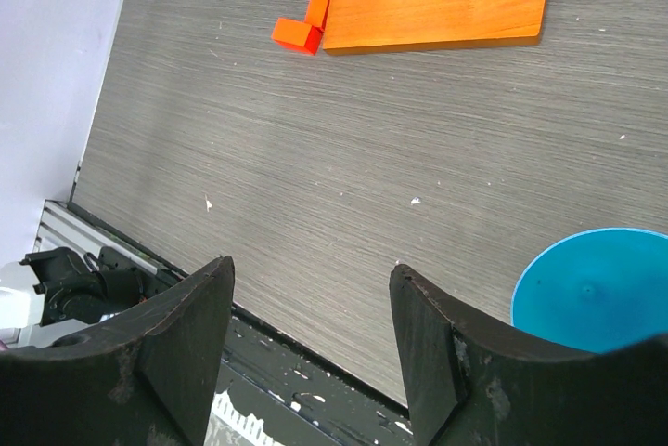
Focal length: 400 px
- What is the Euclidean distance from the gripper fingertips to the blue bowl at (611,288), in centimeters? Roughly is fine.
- 26 centimeters
